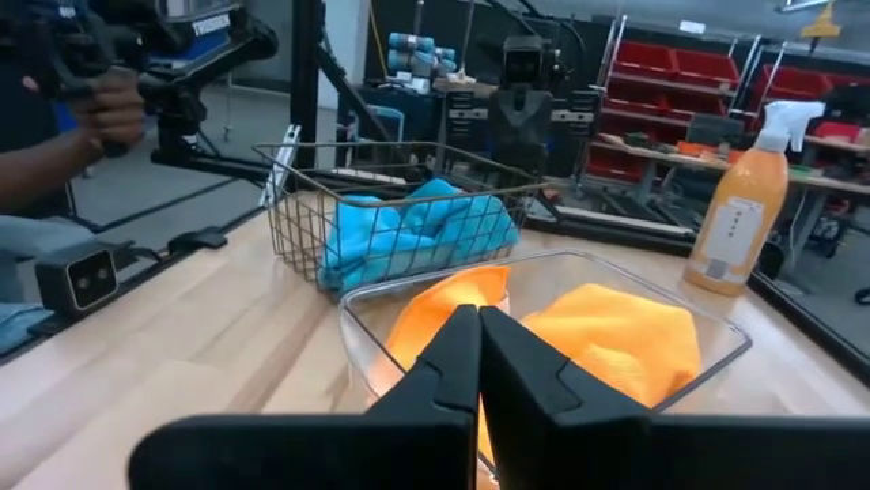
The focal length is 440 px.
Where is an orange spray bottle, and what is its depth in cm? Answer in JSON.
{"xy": [744, 208], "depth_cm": 55.3}
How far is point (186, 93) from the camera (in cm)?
74.7
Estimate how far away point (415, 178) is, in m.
0.733
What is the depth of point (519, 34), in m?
0.556
